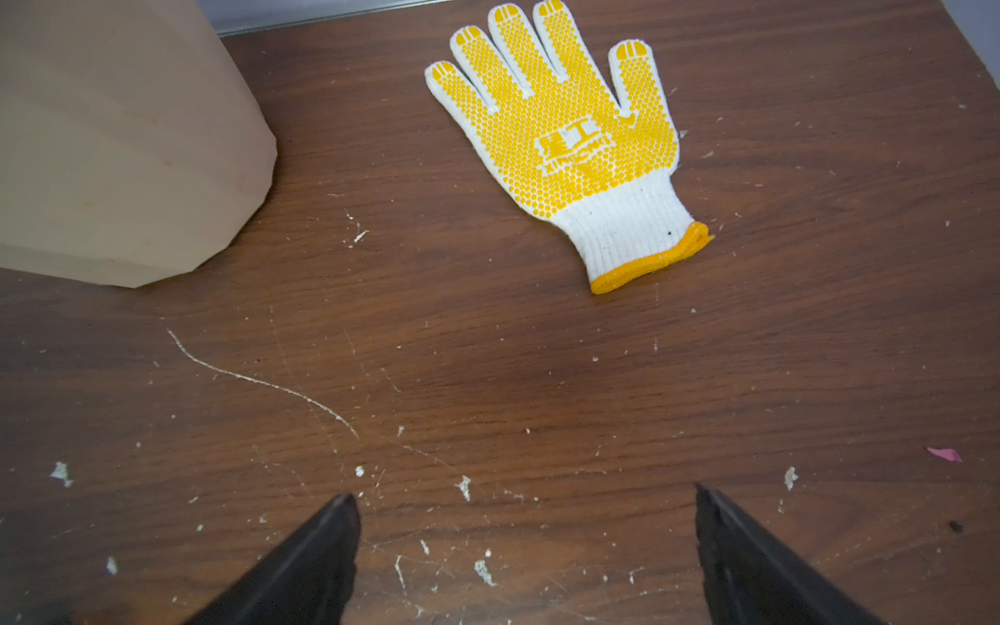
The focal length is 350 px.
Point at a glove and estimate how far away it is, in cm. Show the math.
Location: (578, 150)
Edge pixels: (507, 192), (659, 81)
Size in pixels = √((659 − 507)² + (192 − 81)²) = 188 px
Actual size ≈ 13.2 cm
Distance = focal length × actual size ÷ size in pixels = 350 × 13.2 ÷ 188 = 24.6 cm
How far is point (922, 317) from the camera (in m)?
0.196
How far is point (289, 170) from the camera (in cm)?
24.0
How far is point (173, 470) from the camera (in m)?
0.188
